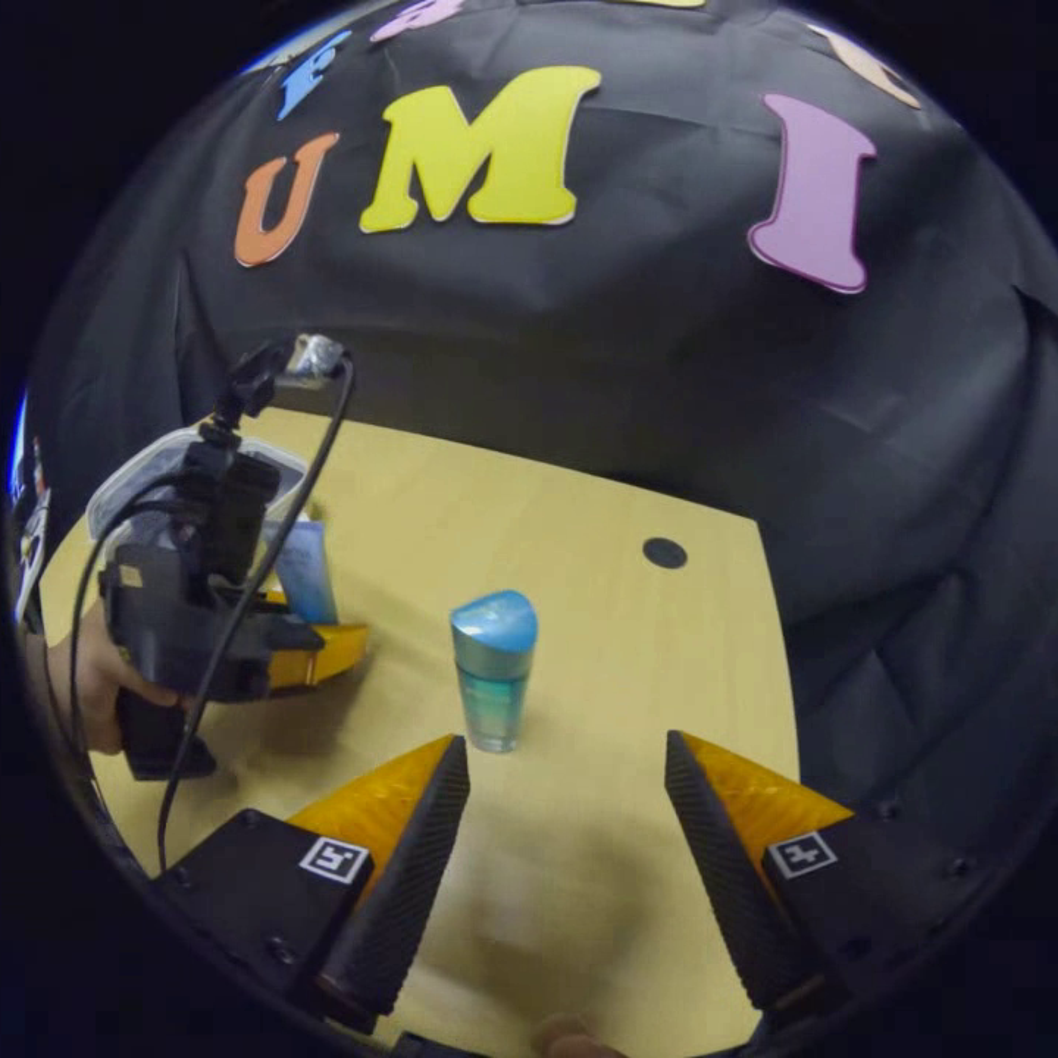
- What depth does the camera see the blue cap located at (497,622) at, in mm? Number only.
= 215
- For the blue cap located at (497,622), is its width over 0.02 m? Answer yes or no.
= yes
